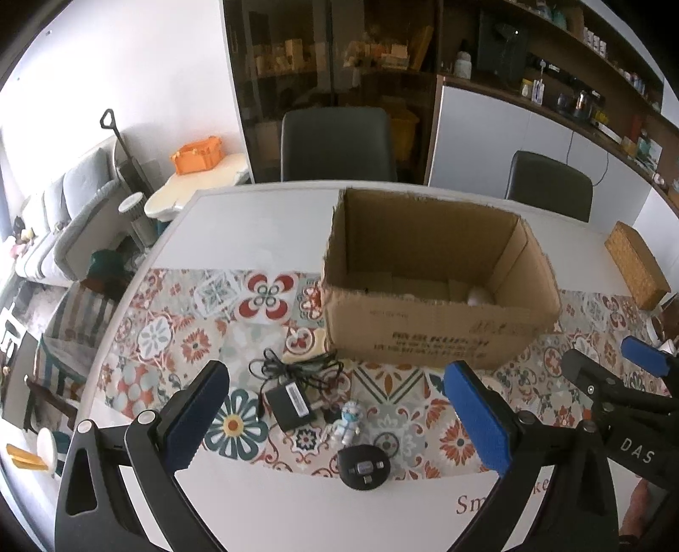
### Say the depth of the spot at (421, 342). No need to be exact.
Approximately 25 cm

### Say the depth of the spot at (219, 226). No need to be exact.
Approximately 52 cm

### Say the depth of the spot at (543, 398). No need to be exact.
Approximately 26 cm

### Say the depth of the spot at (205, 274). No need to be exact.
Approximately 43 cm

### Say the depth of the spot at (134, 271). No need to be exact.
Approximately 141 cm

